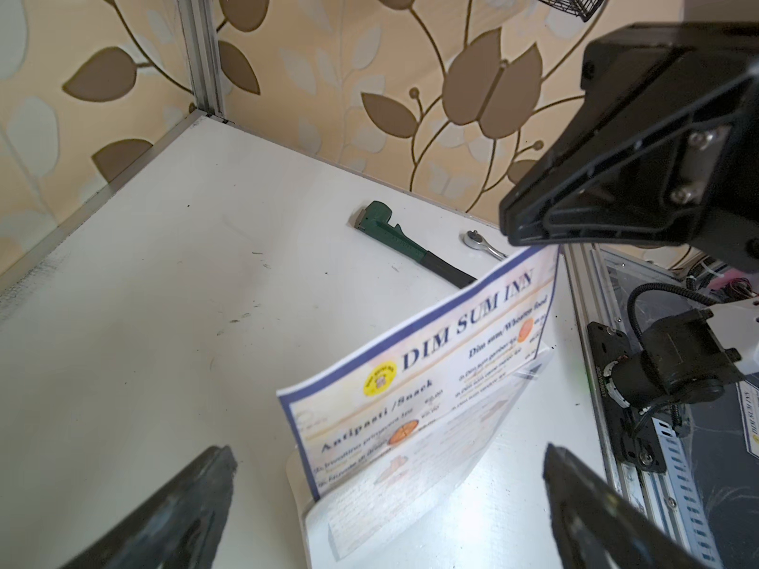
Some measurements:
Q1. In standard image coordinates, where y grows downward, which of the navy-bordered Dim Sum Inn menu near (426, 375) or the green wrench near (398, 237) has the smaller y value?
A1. the green wrench

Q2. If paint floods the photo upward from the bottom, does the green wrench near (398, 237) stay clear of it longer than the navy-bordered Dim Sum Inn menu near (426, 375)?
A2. yes

